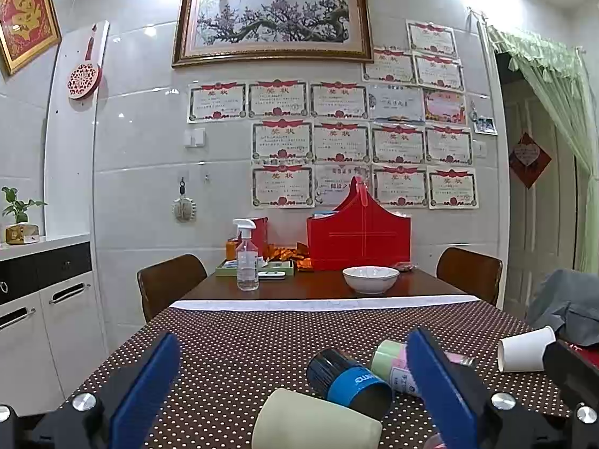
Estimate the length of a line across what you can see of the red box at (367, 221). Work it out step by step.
Physical size ≈ 42.0 cm
Edges: (307, 226), (409, 218)
Size in the image = sqrt((409 - 307)^2 + (226 - 218)^2) = 102 px
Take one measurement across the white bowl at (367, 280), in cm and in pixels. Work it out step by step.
Physical size ≈ 15.0 cm
Edges: (345, 280), (396, 280)
Size in the image = 396 - 345 = 51 px
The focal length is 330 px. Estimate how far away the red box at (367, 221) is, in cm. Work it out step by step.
Depth = focal length * physical size / size in the image = 330 * 42.0 / 102 = 135.9 cm
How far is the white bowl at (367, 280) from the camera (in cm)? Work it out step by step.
Depth = focal length * physical size / size in the image = 330 * 15.0 / 51 = 97.1 cm
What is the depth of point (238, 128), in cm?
144.3
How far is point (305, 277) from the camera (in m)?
1.156
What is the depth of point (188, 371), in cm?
48.2
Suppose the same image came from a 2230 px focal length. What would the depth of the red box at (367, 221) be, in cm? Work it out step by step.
Depth = focal length * physical size / size in the image = 2230 * 42.0 / 102 = 918.2 cm
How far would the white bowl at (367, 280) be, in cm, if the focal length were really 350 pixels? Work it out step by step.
Depth = focal length * physical size / size in the image = 350 * 15.0 / 51 = 102.9 cm
